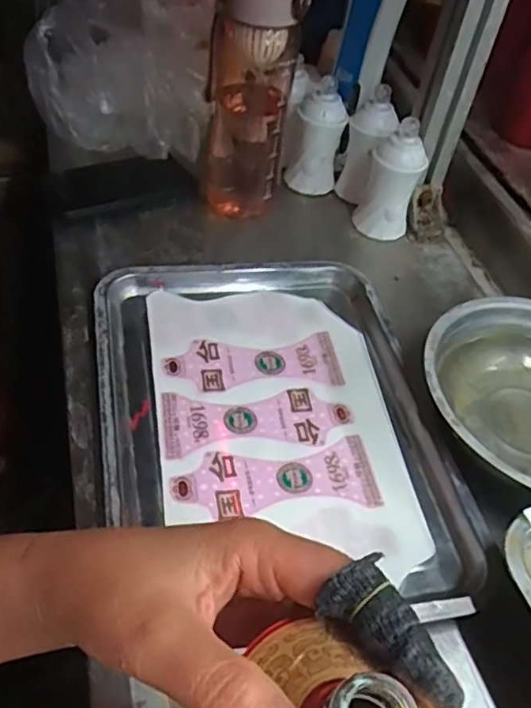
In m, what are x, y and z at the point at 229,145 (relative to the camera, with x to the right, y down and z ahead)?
(-0.039, -0.222, 0.663)

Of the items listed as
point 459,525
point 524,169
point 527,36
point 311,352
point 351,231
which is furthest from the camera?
point 527,36

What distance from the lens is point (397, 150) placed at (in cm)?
62.3

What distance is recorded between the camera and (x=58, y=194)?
652 millimetres

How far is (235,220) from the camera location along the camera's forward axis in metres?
0.666

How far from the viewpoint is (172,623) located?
191 mm

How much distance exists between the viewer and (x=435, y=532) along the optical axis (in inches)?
17.07

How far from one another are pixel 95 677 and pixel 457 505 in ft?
0.882

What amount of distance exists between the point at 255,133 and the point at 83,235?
0.212 m

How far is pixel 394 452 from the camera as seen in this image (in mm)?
471

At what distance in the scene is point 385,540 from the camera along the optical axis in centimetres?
41.9

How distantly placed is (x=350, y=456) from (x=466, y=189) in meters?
0.415

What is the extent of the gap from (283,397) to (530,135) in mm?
528

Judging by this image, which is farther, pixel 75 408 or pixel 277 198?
pixel 277 198

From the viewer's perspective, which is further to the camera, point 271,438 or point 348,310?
point 348,310

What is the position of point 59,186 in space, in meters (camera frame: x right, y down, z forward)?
(-0.220, -0.179, 0.658)

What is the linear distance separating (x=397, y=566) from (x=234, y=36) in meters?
0.476

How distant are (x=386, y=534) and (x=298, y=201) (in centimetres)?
41.4

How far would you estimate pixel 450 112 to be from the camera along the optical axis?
629 mm

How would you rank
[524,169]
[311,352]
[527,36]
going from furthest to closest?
[527,36] → [524,169] → [311,352]

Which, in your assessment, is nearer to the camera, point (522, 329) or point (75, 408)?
point (75, 408)

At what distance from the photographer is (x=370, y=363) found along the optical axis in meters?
0.535

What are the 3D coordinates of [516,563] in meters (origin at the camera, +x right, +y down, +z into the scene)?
(0.147, 0.123, 0.354)
